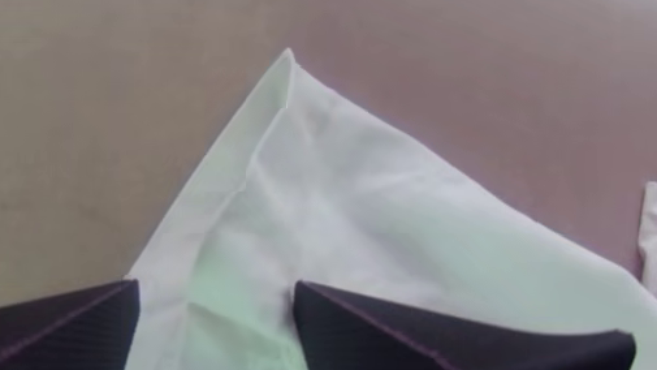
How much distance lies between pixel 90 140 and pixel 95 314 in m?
0.09

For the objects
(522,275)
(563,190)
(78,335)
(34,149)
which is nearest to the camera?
(78,335)

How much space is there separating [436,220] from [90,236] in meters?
0.13

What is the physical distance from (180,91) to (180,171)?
0.099 feet

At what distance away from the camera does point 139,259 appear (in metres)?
0.14

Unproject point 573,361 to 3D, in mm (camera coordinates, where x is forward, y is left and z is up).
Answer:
(48, -33, -22)

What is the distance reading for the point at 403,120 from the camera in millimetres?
185

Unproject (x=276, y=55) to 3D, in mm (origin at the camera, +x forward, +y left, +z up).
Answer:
(171, 19, 51)

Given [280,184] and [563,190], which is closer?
[280,184]

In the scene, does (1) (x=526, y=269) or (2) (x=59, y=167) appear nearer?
(2) (x=59, y=167)

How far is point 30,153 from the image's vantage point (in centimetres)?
13.7

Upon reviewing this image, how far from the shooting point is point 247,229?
145 millimetres

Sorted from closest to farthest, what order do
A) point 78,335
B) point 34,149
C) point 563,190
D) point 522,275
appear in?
point 78,335, point 34,149, point 522,275, point 563,190

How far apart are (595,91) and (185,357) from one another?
0.844 feet

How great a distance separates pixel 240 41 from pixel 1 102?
9.7cm

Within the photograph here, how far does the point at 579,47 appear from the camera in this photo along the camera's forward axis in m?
0.23

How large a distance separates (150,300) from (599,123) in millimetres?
252

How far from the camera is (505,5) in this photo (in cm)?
21.7

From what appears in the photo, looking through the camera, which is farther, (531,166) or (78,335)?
(531,166)

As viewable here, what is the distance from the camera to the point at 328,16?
181mm

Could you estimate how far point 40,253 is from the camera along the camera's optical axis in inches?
5.28

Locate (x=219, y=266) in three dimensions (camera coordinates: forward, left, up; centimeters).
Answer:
(14.1, 3.5, -2.7)

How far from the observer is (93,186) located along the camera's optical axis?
0.14 meters
